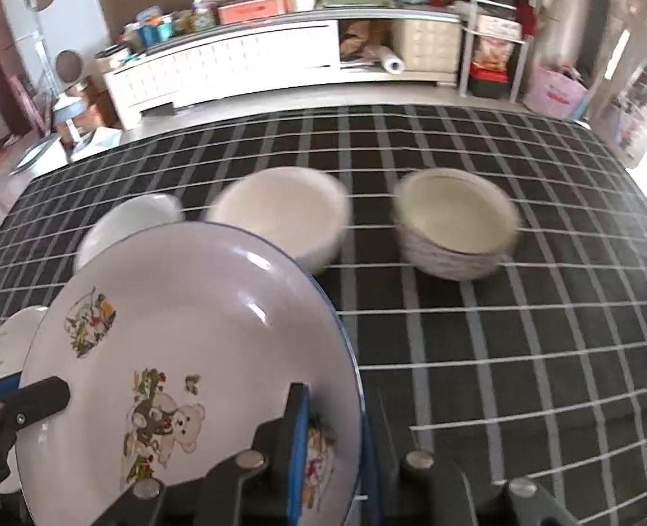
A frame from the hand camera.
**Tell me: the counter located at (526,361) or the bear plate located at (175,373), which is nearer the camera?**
The bear plate.

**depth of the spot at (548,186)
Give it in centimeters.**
35.3 cm.

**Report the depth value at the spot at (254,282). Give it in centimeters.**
14.2 cm.

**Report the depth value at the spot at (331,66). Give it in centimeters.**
141.2 cm.

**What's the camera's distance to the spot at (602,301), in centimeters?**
24.8 cm.

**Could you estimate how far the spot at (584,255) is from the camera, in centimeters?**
28.4 cm.

